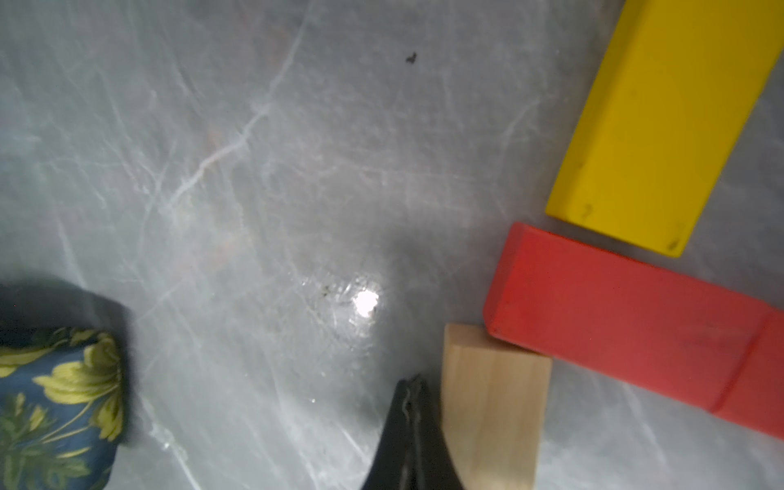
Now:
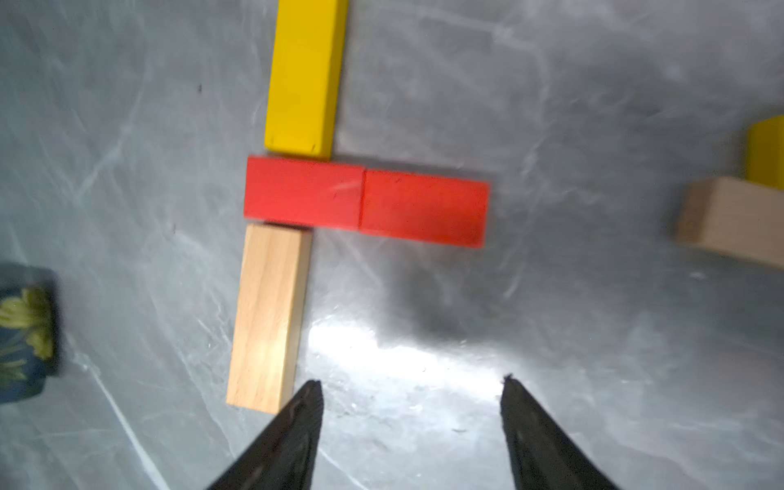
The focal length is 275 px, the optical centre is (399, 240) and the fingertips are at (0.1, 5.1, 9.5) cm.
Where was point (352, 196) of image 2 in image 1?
[726, 352]
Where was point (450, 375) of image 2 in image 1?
out of view
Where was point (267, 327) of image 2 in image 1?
out of view
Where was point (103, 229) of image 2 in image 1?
[206, 264]
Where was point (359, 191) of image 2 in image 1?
[742, 347]
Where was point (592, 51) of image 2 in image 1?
out of view
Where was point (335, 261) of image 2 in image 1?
[593, 407]
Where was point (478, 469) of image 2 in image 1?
out of view
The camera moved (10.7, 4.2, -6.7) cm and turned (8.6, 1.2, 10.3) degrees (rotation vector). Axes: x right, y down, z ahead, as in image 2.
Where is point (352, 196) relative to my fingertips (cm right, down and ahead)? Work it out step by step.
Same point in image 1: (726, 352)
Lens distortion: small
Without the rotation = (726, 352) rotated by (-8.6, -1.2, -10.3) degrees = (750, 336)
Shift in x = 750 - 352 = 398 px
Pixels from centre = 750 - 399 = 351 px
Depth = (focal length · move right - pixels from centre · move ahead) / shift = (275 · 10.7 - 351 · (-6.7)) / 398 = (2942.5 - (-2351.7)) / 398 = 5294.2 / 398 = 13.3 cm
Right of the camera = (x - centre x) · depth / focal length = (352 - 399) · 13.3 / 275 = -2.3 cm
Down from the camera = (y - centre y) · depth / focal length = (196 - 240) · 13.3 / 275 = -2.1 cm
From the fingertips = (right, down, depth) - fingertips = (-2.3, -2.1, 13.3) - (0.1, 5.1, 9.5) = (-2.4, -7.2, 3.8) cm
Would the fingertips close on that exact spot? no
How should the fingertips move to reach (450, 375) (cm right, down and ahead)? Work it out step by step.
Same point in image 1: out of view, so can't triangulate
Depth by eye ≈ 14.7 cm
Right of the camera ≈ 2.7 cm
Down from the camera ≈ 6.7 cm
From the fingertips = (right, down, depth) - fingertips = (2.7, 6.7, 14.7) - (0.1, 5.1, 9.5) = (2.6, 1.6, 5.2) cm
Would the fingertips close on that exact spot? no
